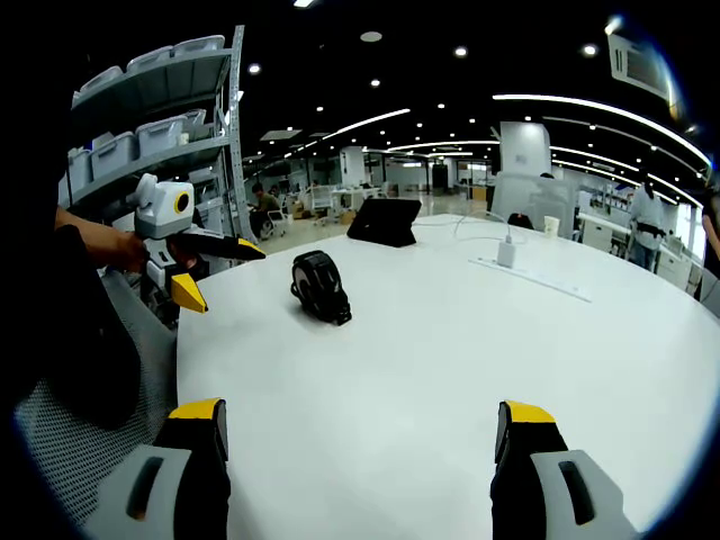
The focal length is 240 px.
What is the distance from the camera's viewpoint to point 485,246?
583 mm

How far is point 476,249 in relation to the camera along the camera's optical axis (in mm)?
568

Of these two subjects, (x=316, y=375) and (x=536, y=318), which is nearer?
(x=316, y=375)

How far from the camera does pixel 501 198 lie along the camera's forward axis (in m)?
1.026

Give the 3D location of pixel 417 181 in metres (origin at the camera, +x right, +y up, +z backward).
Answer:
(1.293, 2.445, -5.121)

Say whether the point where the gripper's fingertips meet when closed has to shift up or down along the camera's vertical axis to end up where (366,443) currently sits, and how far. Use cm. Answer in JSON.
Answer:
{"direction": "down", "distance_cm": 6.1}

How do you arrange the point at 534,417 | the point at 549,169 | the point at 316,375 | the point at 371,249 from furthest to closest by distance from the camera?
the point at 549,169 → the point at 371,249 → the point at 316,375 → the point at 534,417

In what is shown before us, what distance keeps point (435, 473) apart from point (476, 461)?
0.107 feet

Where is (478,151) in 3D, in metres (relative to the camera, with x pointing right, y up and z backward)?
(2.813, 3.269, -4.627)

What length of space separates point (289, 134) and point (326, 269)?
590.6cm

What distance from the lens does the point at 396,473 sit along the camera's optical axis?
0.131m

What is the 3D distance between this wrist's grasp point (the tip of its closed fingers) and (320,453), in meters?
0.081

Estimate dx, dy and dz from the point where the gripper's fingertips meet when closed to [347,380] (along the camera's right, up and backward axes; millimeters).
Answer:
(-20, -32, -96)

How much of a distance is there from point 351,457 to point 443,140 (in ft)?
20.335

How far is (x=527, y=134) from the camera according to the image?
327.5cm

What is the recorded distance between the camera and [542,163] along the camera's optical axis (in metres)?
3.316

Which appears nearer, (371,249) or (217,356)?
(217,356)

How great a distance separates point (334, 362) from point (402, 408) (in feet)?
0.301

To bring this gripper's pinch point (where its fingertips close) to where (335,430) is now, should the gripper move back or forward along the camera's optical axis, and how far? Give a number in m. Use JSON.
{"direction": "forward", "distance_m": 0.044}

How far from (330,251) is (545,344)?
0.537 m

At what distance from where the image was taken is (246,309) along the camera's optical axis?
0.371m

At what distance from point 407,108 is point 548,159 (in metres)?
3.086

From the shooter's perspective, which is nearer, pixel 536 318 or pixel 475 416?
pixel 475 416

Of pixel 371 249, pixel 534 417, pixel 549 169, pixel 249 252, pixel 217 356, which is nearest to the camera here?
pixel 534 417

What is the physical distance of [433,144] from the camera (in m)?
4.833

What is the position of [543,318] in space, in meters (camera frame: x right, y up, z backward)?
(0.265, -0.048, -0.274)

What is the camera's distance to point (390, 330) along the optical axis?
11.54 inches
